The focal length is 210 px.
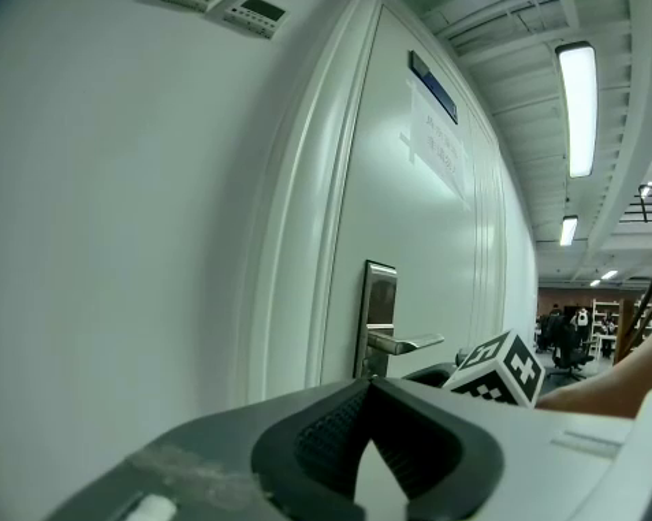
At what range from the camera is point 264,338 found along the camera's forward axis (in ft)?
0.664

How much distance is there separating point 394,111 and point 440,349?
0.580m

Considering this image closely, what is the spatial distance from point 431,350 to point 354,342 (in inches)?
9.88

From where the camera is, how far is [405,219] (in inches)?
14.90

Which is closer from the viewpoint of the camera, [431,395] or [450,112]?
[431,395]

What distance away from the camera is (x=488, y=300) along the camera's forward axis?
66.5cm

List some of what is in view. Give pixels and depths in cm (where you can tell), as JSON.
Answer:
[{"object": "lock plate", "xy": [377, 316], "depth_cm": 31.8}, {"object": "lit corridor", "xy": [576, 316]}]

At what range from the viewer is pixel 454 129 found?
1.796 feet

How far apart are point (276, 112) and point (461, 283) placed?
0.592 meters

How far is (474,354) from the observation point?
0.571 feet

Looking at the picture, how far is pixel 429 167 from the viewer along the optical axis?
0.440 meters

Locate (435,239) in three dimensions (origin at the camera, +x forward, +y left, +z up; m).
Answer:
(0.438, -0.254, 0.050)

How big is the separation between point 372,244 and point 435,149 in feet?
1.188

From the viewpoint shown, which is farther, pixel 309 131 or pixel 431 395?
pixel 309 131

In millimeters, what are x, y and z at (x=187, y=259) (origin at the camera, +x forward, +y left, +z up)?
(190, 136, 2)

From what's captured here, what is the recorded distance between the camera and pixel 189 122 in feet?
0.612

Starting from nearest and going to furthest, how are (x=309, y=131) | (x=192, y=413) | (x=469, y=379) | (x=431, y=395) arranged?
(x=431, y=395) < (x=469, y=379) < (x=192, y=413) < (x=309, y=131)

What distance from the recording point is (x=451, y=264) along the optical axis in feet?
1.579
